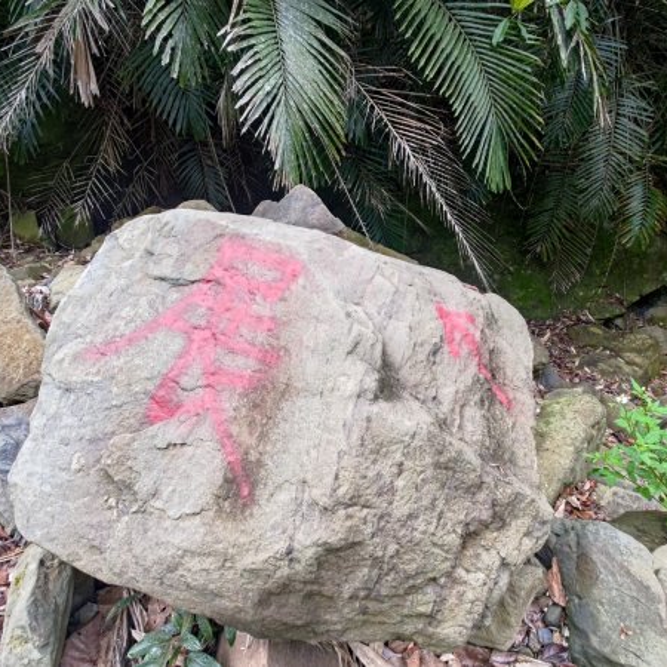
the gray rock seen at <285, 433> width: 2.6 feet
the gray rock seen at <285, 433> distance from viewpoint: 3.9 feet
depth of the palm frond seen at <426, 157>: 7.5 feet
